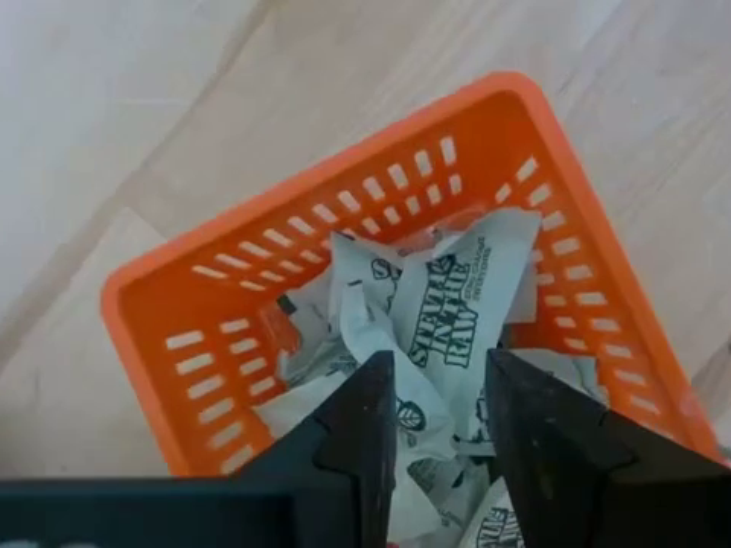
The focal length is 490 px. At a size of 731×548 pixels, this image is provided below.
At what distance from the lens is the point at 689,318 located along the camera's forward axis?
0.500 feet

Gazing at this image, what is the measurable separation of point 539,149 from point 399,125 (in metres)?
0.03

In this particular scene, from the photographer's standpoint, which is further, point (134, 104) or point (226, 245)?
point (134, 104)

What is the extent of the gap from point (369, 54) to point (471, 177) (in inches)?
2.47

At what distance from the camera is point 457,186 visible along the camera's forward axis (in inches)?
5.63

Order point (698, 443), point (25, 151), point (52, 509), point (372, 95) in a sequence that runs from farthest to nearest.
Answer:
point (25, 151) → point (372, 95) → point (698, 443) → point (52, 509)

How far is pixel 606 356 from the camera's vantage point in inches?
4.91

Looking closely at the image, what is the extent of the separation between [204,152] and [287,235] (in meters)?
0.07

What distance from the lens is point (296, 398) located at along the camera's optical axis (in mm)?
146

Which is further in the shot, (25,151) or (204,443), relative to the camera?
(25,151)

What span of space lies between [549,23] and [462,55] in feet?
0.10

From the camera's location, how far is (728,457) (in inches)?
5.68

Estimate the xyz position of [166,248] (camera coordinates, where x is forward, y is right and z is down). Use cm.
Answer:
(12.1, -4.8, -0.6)

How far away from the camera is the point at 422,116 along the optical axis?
0.361ft

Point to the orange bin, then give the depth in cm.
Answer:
(402, 168), 12.4 cm

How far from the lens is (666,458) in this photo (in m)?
0.06

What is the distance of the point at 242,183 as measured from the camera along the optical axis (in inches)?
6.92

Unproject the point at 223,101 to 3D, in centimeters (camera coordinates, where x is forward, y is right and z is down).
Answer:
(17.7, -5.0, -6.1)
